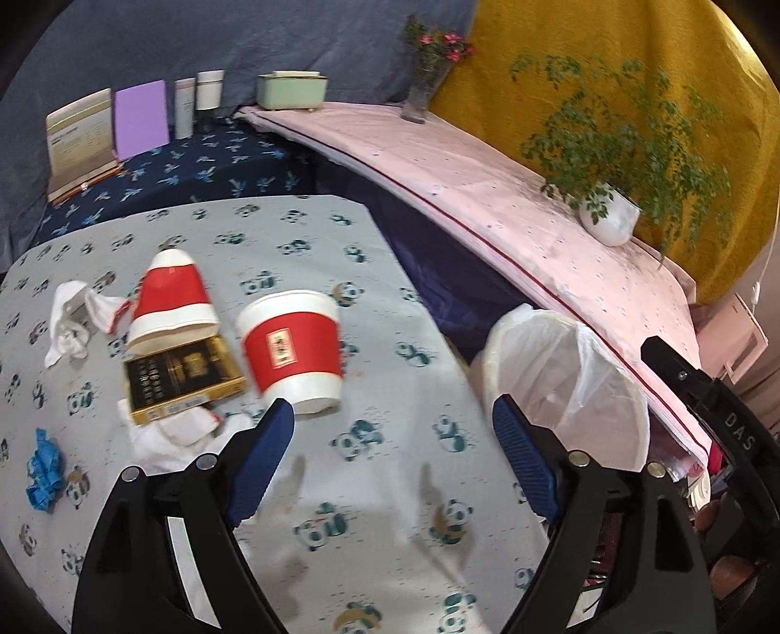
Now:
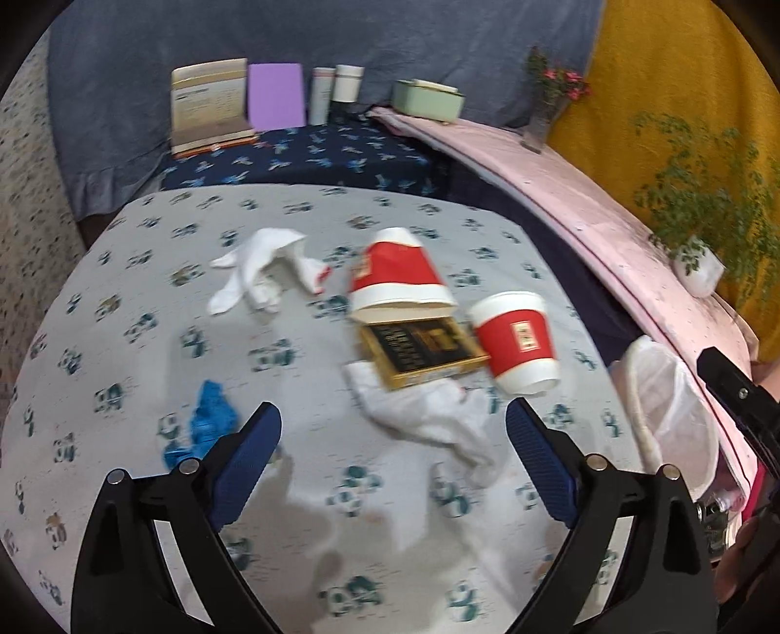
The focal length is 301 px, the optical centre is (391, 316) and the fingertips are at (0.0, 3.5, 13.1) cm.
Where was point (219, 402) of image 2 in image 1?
[45, 445]
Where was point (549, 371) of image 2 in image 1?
[313, 388]
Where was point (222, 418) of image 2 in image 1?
[47, 457]
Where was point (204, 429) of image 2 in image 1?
[36, 468]
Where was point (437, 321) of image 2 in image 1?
[203, 342]
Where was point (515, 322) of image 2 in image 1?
[271, 331]
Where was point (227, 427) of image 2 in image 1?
[51, 465]
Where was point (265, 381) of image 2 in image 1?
[76, 423]
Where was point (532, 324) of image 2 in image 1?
[291, 331]
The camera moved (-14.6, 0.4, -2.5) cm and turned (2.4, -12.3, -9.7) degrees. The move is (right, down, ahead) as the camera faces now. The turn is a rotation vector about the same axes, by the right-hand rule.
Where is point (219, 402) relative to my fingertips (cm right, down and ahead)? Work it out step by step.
Match in image 1: (45, 445)
Lens distortion: too large to triangulate
Depth by eye ~ 16.4 cm
Right of the camera ~ -11.0 cm
Down from the camera ~ 5.5 cm
Offset = (right, down, depth) - fingertips = (-11.0, 5.5, 16.4) - (0.0, 3.5, 13.1) = (-11.0, 2.0, 3.3) cm
Between the fingers? no
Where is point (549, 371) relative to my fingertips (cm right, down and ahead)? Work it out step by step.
Match in image 1: (313, 388)
Lens distortion: too large to triangulate
Depth by eye ~ 21.5 cm
Right of the camera ~ 12.7 cm
Down from the camera ~ 4.4 cm
Offset = (right, down, depth) - fingertips = (12.7, 4.4, 21.5) - (0.0, 3.5, 13.1) = (12.7, 0.9, 8.4) cm
Between the fingers? no
